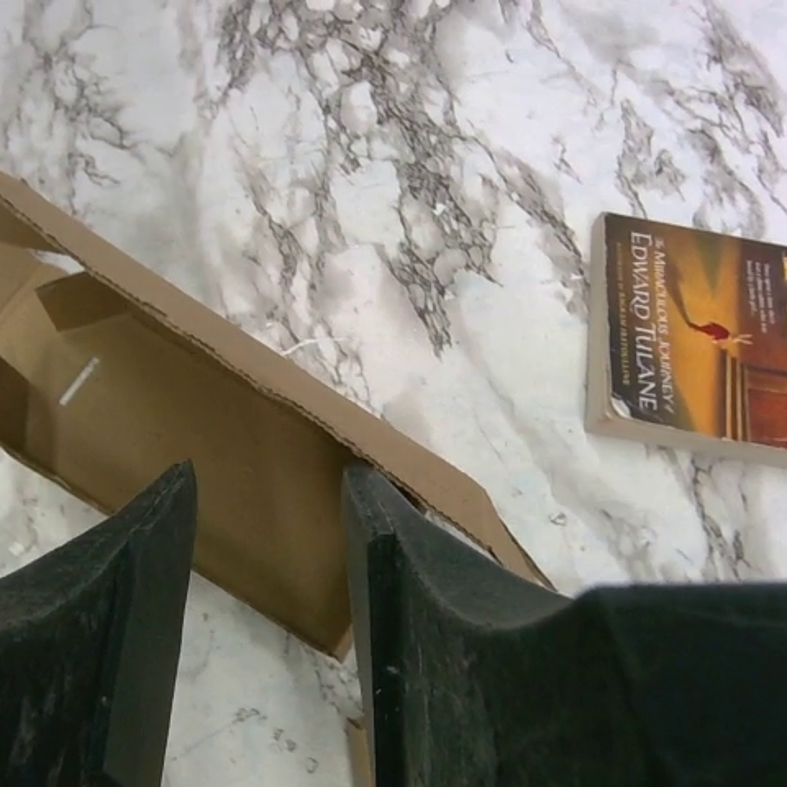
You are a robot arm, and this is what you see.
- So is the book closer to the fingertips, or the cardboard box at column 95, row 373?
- the cardboard box
